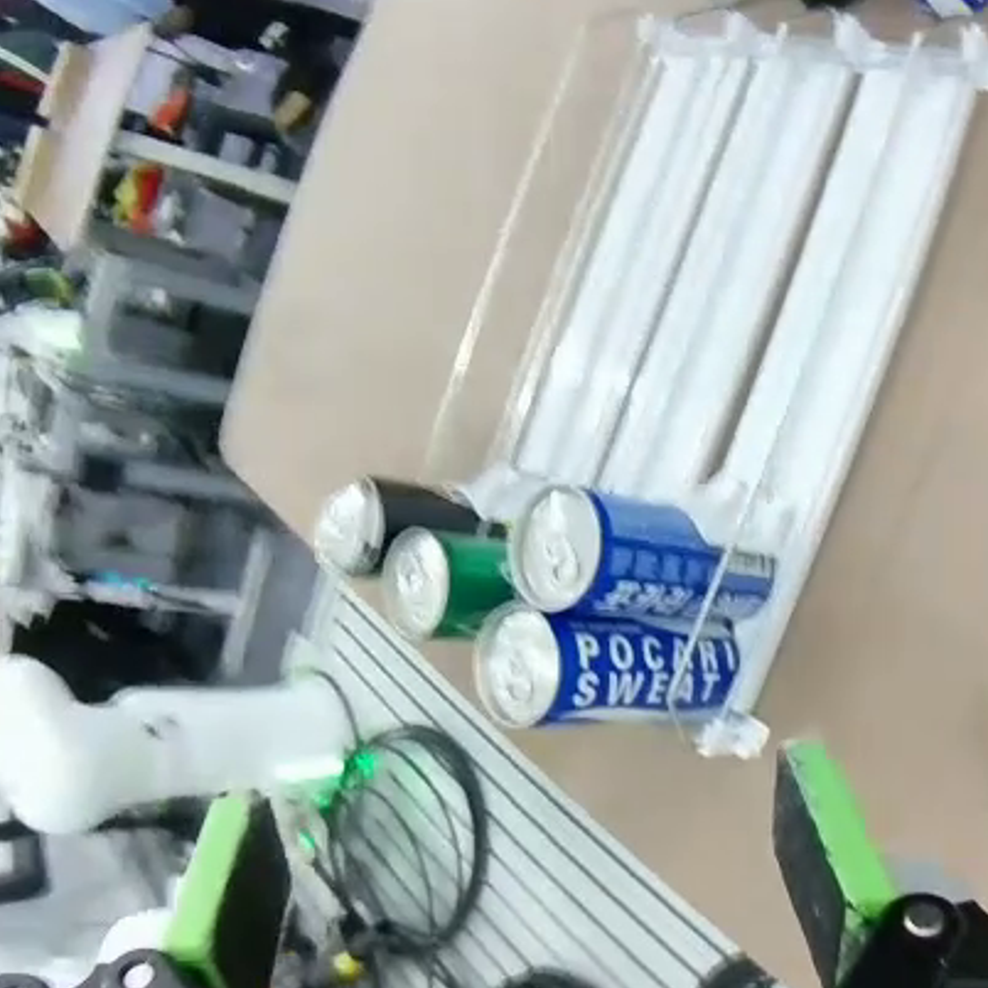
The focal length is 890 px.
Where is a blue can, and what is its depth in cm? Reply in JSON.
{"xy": [586, 549], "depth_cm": 35.4}
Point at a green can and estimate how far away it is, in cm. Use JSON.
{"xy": [446, 578], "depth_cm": 41.2}
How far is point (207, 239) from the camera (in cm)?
330.7
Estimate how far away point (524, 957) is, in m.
0.753
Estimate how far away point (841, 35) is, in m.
0.414
